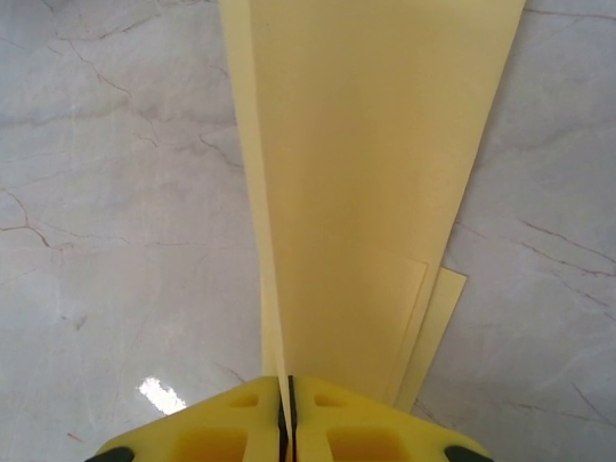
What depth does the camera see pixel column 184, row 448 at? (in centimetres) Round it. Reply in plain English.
6 cm from the camera.
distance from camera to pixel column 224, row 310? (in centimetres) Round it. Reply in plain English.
11 cm or so.
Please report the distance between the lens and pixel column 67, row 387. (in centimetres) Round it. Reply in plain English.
It's 11 cm away.
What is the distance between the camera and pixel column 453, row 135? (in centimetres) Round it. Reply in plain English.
10 cm, roughly.
